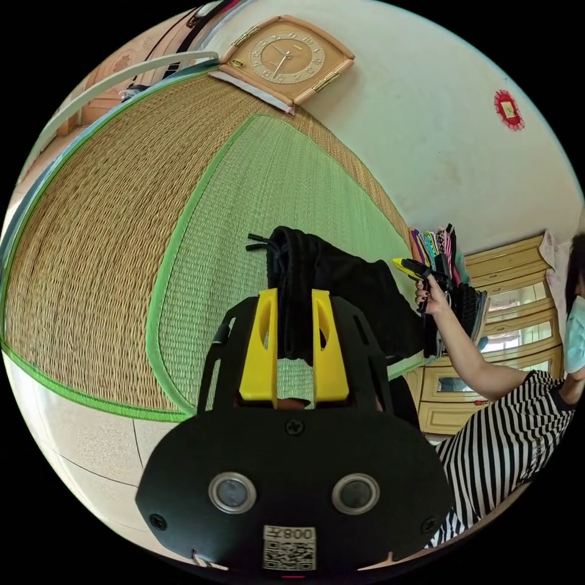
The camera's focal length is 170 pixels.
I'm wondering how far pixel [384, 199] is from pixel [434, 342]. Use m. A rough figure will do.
0.87m
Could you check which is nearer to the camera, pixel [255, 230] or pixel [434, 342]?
pixel [255, 230]
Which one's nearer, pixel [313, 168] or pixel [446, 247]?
pixel [313, 168]
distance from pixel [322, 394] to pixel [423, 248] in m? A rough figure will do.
1.27m
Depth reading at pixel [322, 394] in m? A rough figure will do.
0.06m
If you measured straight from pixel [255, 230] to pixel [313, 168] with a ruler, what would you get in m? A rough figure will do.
0.32m
